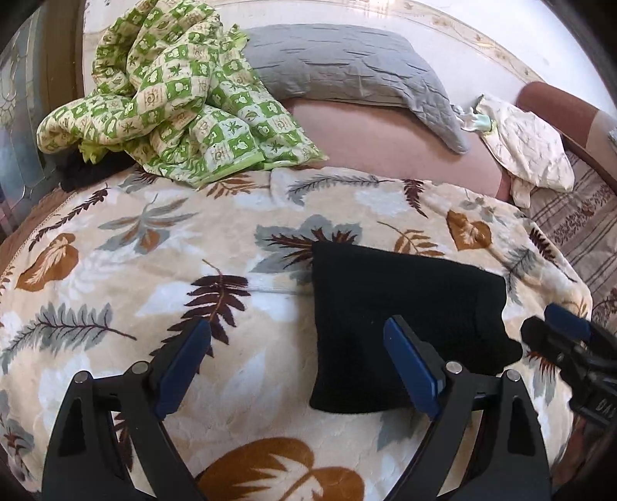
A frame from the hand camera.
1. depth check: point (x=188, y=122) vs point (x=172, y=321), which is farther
point (x=188, y=122)
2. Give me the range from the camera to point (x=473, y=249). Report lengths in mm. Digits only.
333
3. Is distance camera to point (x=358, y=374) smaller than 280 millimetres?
Yes.
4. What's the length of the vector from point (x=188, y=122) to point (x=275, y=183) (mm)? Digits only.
204
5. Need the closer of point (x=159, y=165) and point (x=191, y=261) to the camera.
point (x=191, y=261)
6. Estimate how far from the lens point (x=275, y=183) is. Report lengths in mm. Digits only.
386
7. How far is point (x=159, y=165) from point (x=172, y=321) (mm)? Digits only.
342
